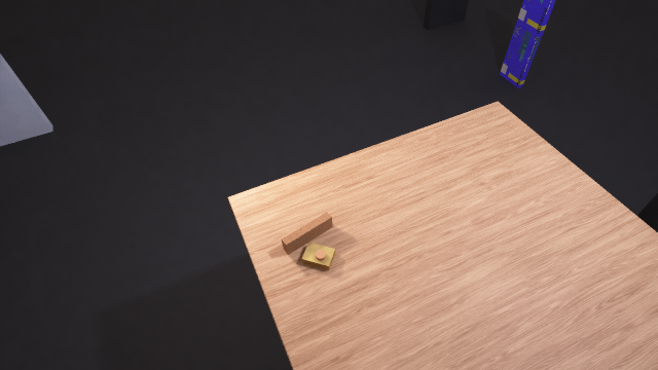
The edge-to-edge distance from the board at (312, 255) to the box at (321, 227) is 0.01 metres.
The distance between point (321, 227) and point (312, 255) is 0.08 metres.
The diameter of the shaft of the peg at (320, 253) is 0.03 metres.
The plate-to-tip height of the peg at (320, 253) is 0.01 metres.
